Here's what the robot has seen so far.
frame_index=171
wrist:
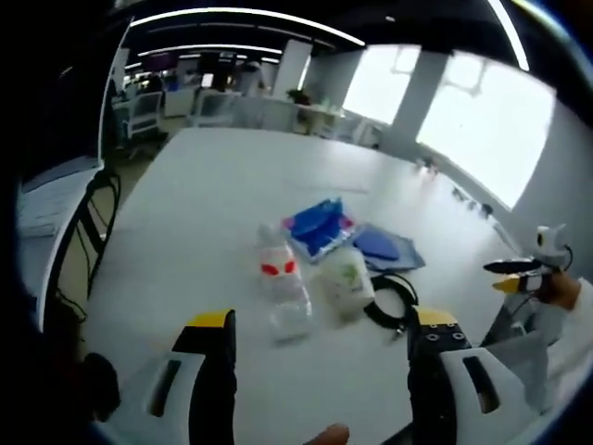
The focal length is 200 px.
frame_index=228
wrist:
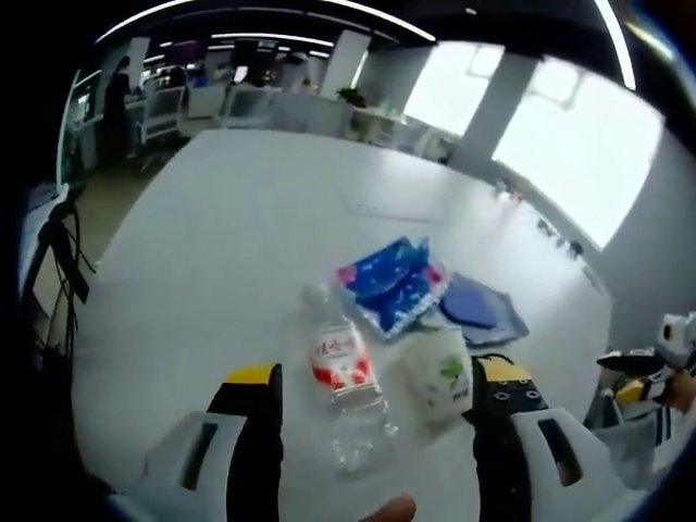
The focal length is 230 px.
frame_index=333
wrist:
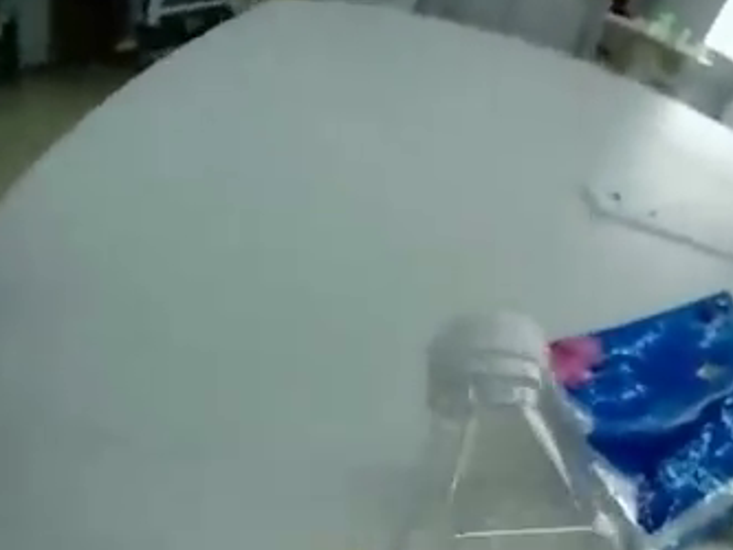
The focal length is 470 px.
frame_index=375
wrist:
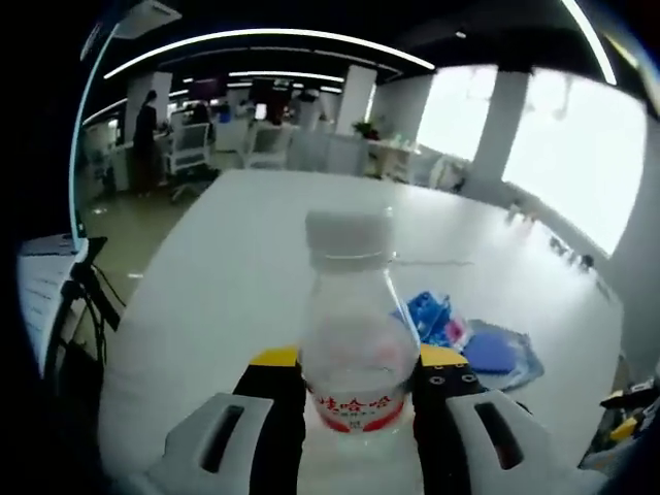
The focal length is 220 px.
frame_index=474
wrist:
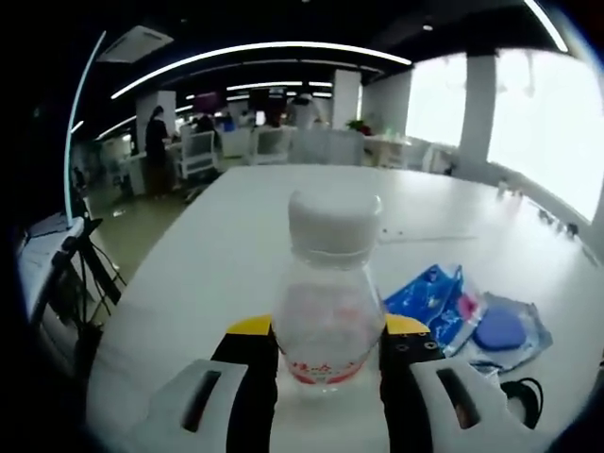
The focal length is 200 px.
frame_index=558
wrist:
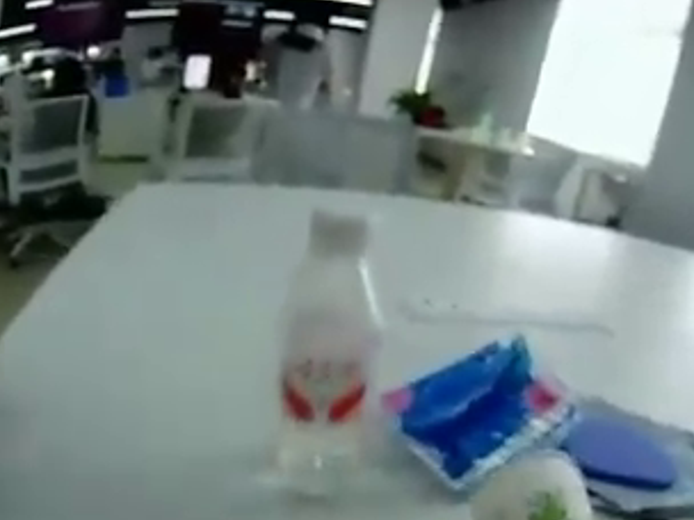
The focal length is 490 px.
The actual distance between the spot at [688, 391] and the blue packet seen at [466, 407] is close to 35 centimetres.
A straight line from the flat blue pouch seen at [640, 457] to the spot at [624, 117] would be 360 centimetres long.
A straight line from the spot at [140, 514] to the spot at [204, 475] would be 5 centimetres long.
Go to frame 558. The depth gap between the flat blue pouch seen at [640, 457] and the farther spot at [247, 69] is 175 centimetres.
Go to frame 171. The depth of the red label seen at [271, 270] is 24 centimetres.
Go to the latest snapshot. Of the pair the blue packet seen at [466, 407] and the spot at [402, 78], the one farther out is the spot at [402, 78].
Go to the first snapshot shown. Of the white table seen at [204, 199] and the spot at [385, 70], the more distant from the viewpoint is the spot at [385, 70].
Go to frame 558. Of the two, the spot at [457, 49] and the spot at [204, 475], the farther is the spot at [457, 49].
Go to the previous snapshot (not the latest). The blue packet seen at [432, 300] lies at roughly 19 centimetres from the camera.
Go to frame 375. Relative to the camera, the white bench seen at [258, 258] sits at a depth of 37 centimetres.
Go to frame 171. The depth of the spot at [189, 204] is 36 centimetres.
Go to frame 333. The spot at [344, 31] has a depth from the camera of 61 centimetres.
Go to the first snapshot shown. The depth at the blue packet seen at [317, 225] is 36 centimetres.
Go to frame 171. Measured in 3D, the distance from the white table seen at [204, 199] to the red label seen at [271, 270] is 26 centimetres.
